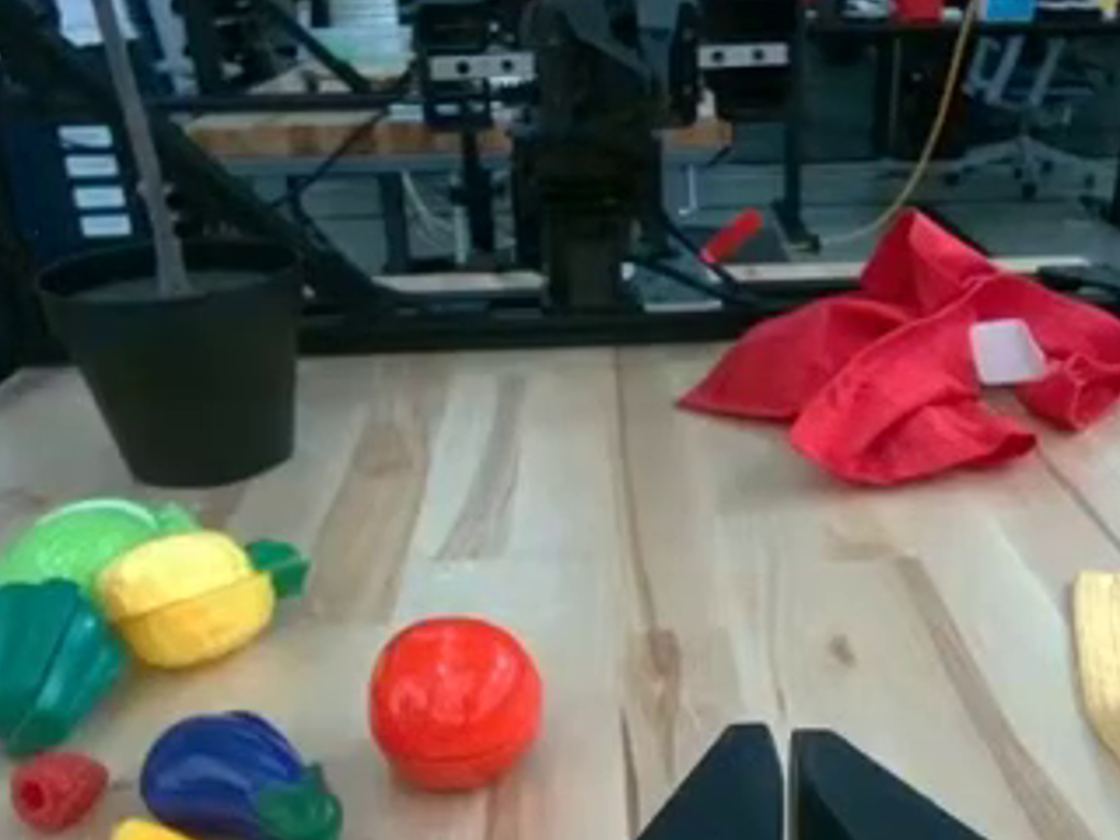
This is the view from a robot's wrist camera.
1. Is pulling the dark green pepper seen at 43,638 to the right in the photo a way to move it away from the red ball seen at 453,670?
[A] yes
[B] no
B
2. Turning the picture 90 degrees anticlockwise into portrait, which half would hold the dark green pepper seen at 43,638, the top or bottom?
[A] bottom
[B] top
A
